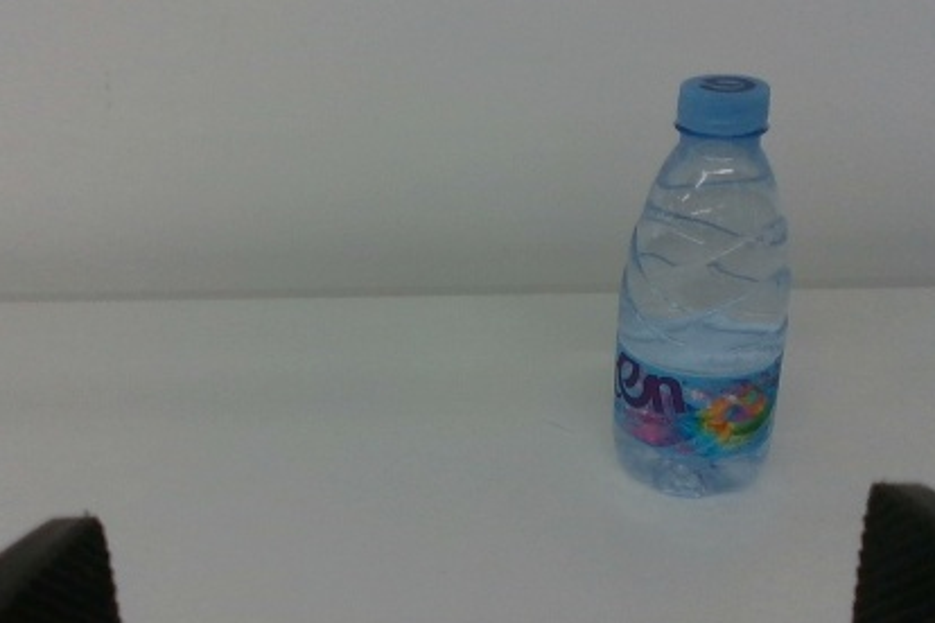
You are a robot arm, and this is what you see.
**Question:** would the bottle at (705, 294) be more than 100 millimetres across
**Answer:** nope

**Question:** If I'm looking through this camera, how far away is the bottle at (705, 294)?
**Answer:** 374 millimetres

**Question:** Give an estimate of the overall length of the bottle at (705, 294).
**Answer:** 162 millimetres

